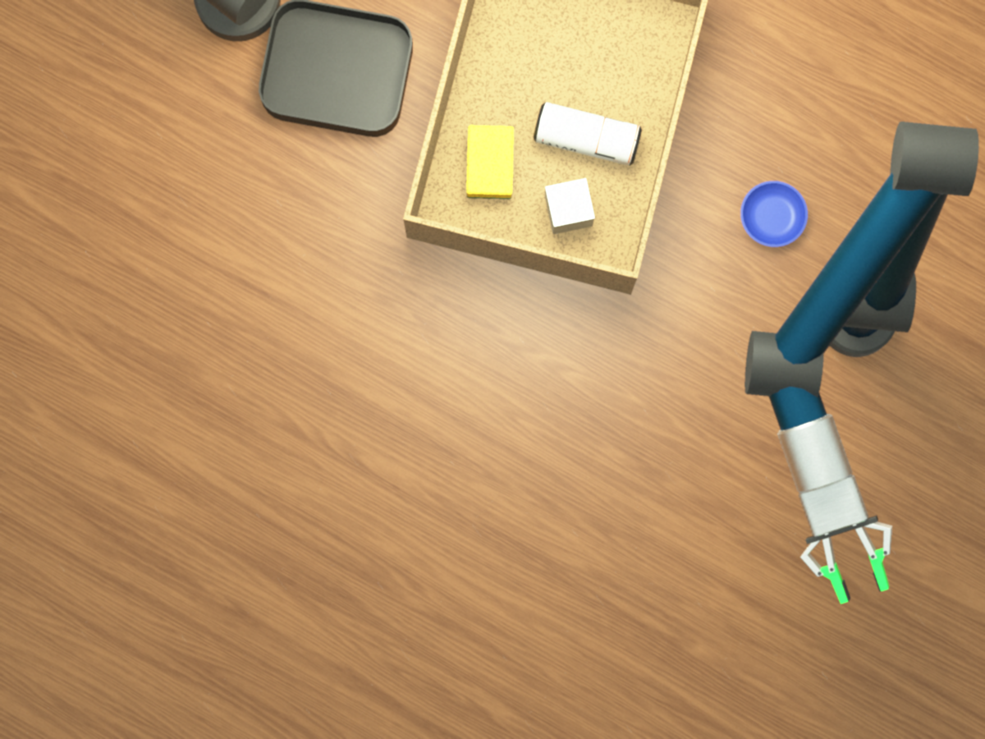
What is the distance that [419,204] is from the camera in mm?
2880

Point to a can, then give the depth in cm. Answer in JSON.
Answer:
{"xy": [587, 134], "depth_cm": 286.3}

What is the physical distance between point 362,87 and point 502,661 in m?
0.77

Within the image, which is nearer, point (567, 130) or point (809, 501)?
point (809, 501)

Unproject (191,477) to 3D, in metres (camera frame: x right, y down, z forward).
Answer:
(-0.385, 0.138, 2.857)

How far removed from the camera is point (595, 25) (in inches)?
115.60

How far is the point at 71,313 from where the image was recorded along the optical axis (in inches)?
113.60

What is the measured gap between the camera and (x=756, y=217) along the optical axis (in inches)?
114.21

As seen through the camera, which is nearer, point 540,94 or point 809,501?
point 809,501

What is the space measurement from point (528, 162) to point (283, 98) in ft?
1.08

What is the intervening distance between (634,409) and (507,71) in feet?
1.56

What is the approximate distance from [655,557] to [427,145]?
0.60 m

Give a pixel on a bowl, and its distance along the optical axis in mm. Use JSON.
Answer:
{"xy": [774, 213], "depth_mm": 2902}

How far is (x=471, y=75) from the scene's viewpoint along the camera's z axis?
2.93 m

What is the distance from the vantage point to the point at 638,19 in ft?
9.64

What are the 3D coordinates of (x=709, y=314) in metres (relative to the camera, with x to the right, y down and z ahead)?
(0.281, -0.071, 2.887)

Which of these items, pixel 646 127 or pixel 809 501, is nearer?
pixel 809 501

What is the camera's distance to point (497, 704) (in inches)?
110.99

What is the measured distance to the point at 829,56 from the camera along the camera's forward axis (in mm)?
2934
